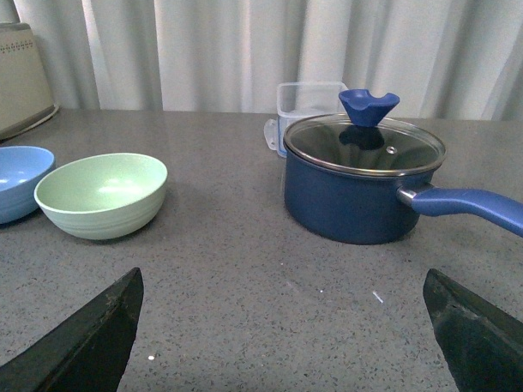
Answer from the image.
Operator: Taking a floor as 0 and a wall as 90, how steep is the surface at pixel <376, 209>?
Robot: 85°.
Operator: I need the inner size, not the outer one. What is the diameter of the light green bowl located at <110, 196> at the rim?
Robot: 12.9 cm.
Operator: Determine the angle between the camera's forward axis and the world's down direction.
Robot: 60°.
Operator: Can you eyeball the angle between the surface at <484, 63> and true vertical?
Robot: 5°.
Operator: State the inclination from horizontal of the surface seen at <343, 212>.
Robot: 85°.
